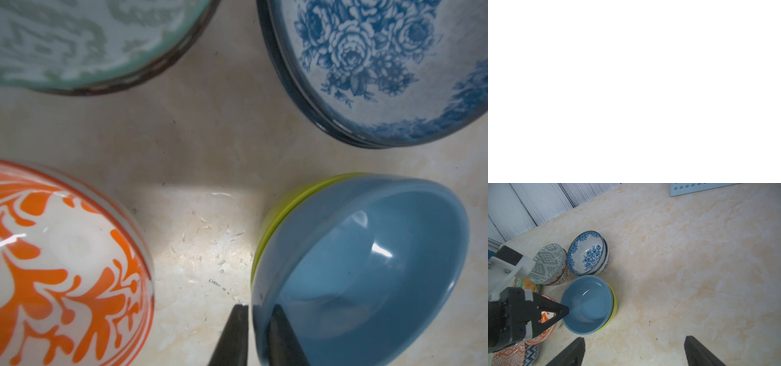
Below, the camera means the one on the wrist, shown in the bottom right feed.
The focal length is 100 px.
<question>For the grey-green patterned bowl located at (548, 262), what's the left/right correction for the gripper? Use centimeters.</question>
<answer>26.5cm left</answer>
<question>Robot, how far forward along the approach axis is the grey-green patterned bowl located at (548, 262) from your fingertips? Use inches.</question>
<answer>9.4in</answer>
